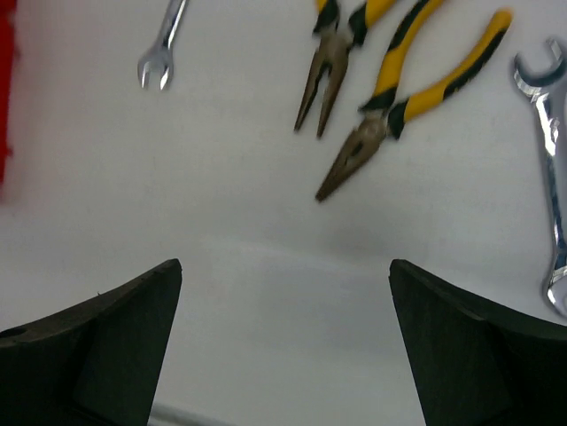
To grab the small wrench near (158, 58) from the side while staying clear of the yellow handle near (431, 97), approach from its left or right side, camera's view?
Left
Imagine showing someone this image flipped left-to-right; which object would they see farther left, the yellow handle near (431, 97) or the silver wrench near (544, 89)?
The silver wrench
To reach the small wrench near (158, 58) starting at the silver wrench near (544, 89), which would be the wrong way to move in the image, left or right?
Right
